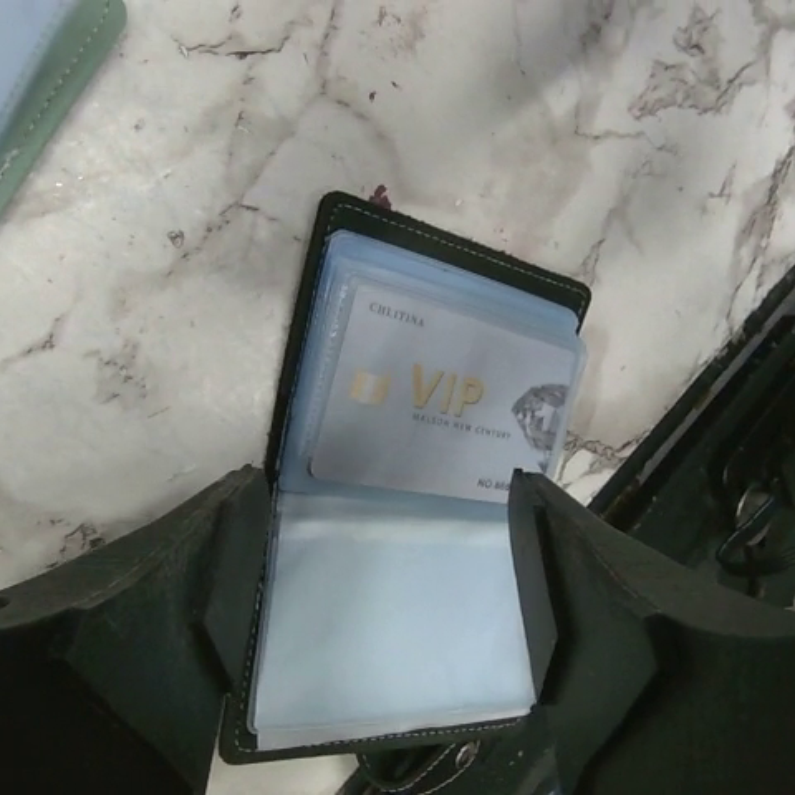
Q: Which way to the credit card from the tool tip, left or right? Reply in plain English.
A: Going by the photo, right.
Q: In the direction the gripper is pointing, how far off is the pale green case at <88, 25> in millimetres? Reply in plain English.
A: 72 millimetres more.
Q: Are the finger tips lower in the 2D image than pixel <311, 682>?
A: No.
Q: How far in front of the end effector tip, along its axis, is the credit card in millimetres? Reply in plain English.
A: The credit card: 43 millimetres.
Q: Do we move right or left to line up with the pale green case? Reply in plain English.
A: From what I can see, left.
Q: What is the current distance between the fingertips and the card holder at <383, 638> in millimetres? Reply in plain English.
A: 64 millimetres.
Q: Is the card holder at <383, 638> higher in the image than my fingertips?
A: No.
